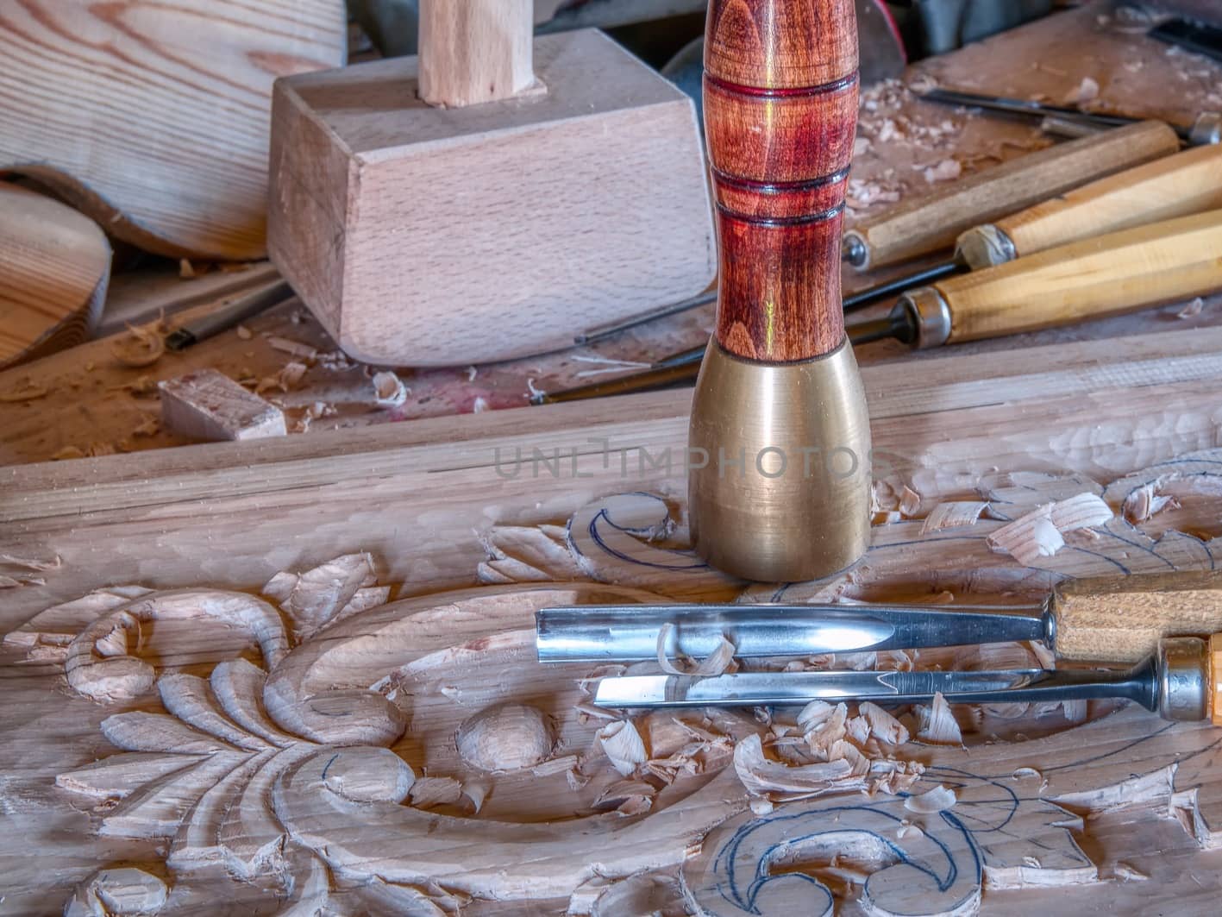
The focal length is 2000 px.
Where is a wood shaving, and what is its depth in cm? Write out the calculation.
Position in the image: (799, 776)
Endpoints: (735, 769), (867, 775)
Size in pixels = √((867 - 735)² + (775 - 769)²) = 132 px
Physical size ≈ 2.8 cm
Depth = focal length · physical size / size in pixels = 2000 · 2.8 / 132 = 42.4 cm
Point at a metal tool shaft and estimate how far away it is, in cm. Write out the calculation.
Position in the image: (880, 688)
Endpoints: (595, 692), (1158, 684)
Size in pixels = √((1158 - 595)² + (692 - 684)²) = 563 px
Physical size ≈ 12.4 cm
Depth = focal length · physical size / size in pixels = 2000 · 12.4 / 563 = 44.0 cm
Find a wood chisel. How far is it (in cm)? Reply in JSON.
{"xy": [1043, 290], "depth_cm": 60.6}
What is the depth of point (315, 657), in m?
0.458
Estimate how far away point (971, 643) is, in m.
0.448
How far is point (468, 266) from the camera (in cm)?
59.4
